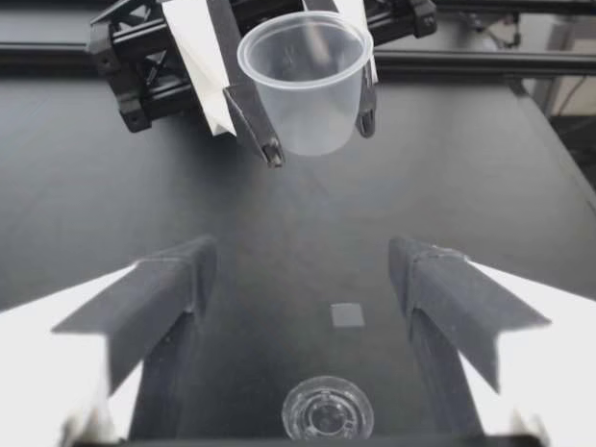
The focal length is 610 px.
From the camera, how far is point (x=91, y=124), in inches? 20.4 inches.
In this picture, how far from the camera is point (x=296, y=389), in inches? 12.9 inches, roughly.
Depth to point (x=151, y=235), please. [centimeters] About 41.8 centimeters.
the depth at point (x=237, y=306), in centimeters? Estimated at 37.2 centimeters.
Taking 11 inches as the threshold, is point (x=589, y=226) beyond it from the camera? Yes
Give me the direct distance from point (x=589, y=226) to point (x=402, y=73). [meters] Approximately 0.247 meters.
